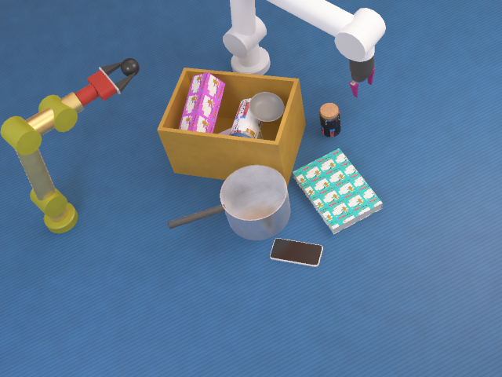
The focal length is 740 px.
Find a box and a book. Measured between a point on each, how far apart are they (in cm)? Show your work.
Box: pixel (202, 104), depth ≈ 223.5 cm
Book: pixel (337, 191), depth ≈ 222.7 cm
Difference in the image plane ≈ 48.6 cm
Depth difference = 223.5 − 222.7 = 0.8 cm
Straight-line distance = √(difference in the image plane² + depth difference²) = √(48.6² + 0.8²) = 48.6 cm
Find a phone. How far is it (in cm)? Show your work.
Position in the image: (296, 252)
Edge pixels: (272, 248), (320, 256)
Size in the image = √((320 − 272)² + (256 − 248)²) = 49 px
Actual size ≈ 14.4 cm
Depth = focal length × actual size ÷ size in the image = 740 × 14.4 ÷ 49 = 217.5 cm
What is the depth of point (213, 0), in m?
2.864
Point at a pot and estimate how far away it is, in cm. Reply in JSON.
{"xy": [250, 202], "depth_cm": 228.4}
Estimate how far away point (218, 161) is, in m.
2.275
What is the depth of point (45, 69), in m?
2.786
